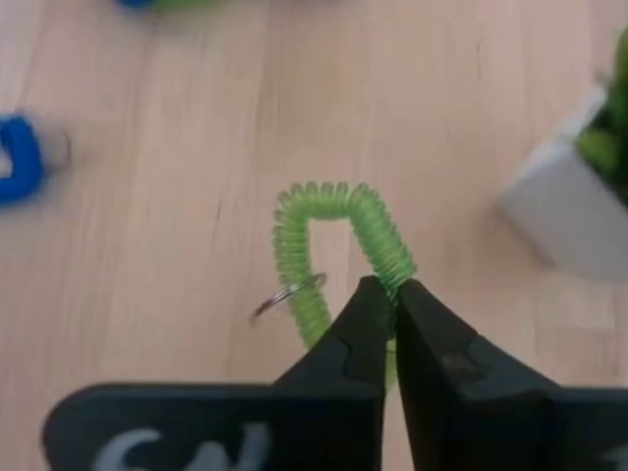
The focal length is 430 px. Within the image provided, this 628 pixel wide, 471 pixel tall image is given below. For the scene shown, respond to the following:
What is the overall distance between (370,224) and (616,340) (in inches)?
6.99

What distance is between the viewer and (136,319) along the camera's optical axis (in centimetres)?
17.2

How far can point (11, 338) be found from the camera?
6.47 inches

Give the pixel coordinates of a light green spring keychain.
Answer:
(334, 225)

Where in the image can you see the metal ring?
(288, 295)

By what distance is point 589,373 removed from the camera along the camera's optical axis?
195mm

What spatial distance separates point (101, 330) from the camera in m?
0.169

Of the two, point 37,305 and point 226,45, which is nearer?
point 37,305

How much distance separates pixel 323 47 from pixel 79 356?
17.2 cm

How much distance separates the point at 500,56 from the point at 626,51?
127 millimetres

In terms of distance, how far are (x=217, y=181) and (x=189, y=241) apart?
29 millimetres

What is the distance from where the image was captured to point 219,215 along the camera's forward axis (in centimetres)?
18.5

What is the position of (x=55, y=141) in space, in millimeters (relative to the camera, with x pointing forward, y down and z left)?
(181, -38, 104)

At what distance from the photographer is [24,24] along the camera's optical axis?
0.189 metres

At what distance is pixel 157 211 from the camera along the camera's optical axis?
0.181 m

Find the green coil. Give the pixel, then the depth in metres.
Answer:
(382, 268), 0.103 metres

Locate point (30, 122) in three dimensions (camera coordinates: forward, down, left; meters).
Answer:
(0.181, -0.046, 0.114)

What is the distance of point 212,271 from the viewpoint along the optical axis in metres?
0.180

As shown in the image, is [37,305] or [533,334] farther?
[533,334]

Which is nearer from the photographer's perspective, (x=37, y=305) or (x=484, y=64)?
(x=37, y=305)
